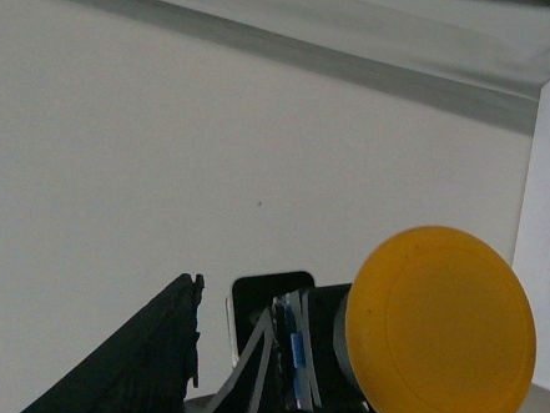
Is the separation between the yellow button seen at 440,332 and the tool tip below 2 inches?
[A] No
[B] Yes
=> B
